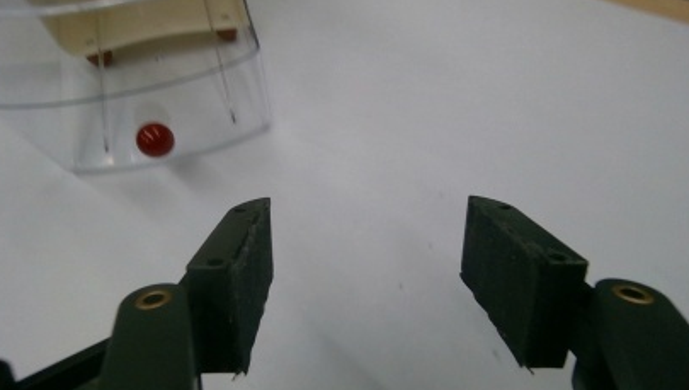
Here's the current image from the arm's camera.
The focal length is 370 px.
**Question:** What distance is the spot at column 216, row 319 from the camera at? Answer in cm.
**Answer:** It's about 6.8 cm away.

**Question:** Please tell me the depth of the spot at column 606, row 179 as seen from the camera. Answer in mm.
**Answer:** I'd estimate 198 mm.

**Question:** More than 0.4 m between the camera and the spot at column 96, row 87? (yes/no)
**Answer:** No.

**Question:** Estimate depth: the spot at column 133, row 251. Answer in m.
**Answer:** Estimated at 0.174 m.

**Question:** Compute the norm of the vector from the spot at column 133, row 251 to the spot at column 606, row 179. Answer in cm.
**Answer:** Roughly 24.4 cm in a straight line.

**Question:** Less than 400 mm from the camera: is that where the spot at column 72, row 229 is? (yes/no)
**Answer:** Yes.

